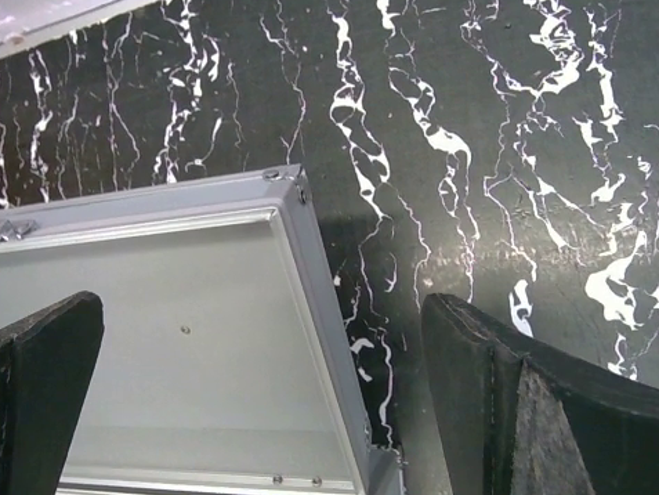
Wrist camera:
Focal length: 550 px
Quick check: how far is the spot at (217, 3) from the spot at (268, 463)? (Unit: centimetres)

About 35.0 centimetres.

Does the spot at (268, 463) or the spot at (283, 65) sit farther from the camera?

The spot at (283, 65).

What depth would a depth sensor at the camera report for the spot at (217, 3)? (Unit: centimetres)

About 43.2 centimetres.

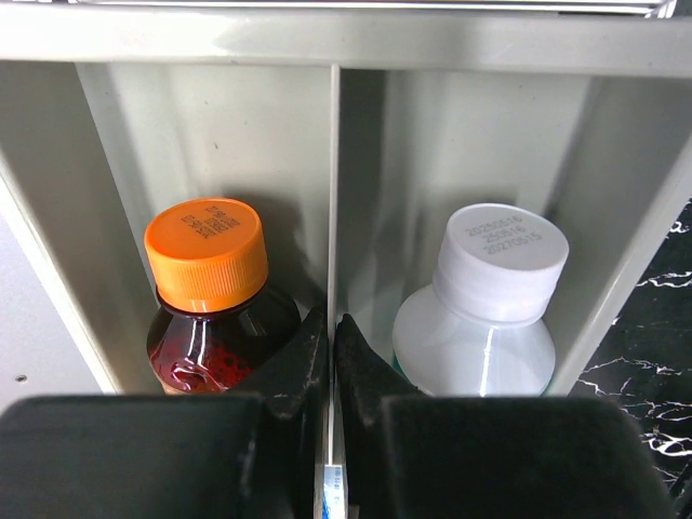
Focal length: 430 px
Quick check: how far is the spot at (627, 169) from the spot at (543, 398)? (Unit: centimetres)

About 11.6 centimetres.

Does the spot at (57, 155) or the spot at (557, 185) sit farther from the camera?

The spot at (557, 185).

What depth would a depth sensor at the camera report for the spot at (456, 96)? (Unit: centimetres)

About 13.1 centimetres.

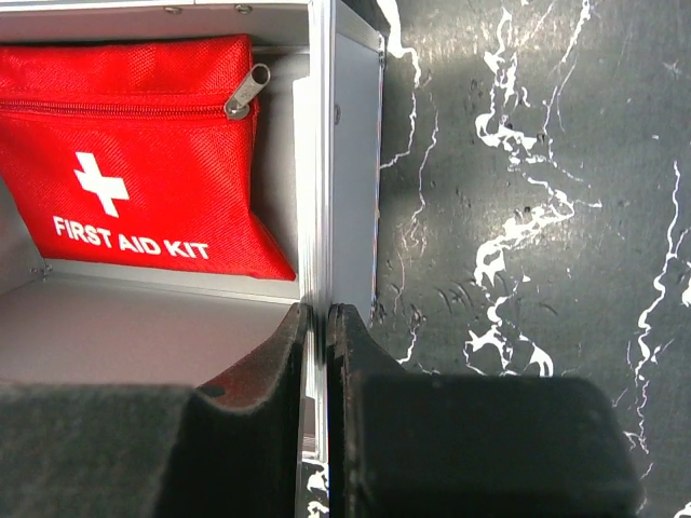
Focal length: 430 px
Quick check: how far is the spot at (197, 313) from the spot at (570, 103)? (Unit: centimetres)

About 22.8 centimetres.

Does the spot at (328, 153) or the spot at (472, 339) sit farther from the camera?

The spot at (472, 339).

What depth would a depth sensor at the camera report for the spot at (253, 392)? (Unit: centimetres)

About 7.2 centimetres.

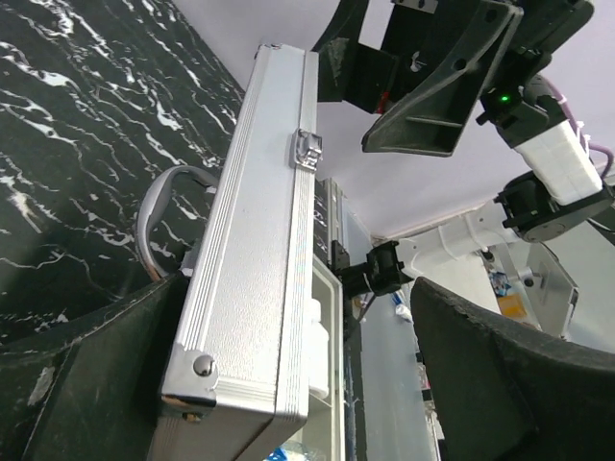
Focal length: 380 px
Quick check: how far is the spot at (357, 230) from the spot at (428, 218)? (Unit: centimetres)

About 21.5 centimetres.

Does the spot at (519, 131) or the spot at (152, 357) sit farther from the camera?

The spot at (519, 131).

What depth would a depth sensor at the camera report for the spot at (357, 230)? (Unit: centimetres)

About 100.7 centimetres.

